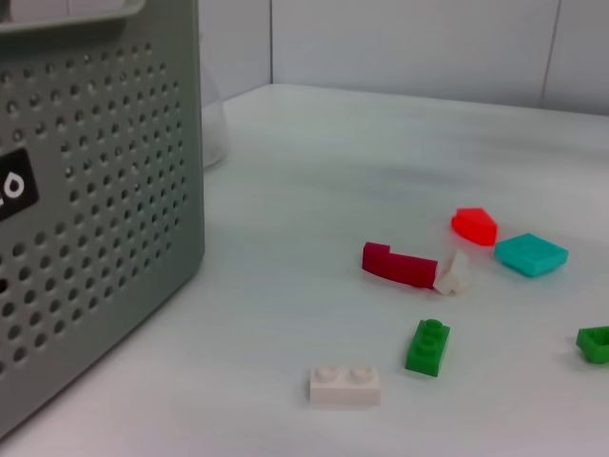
At what distance from the camera does the spot at (402, 31) appear? Answer: 32 inches
Depth reading at the bin wall @ (86, 209)? Answer: 10 inches
Depth of the spot at (248, 417) from the viewer? Answer: 10 inches
how far is it the bin wall @ (86, 209) to the spot at (402, 31) Answer: 27 inches
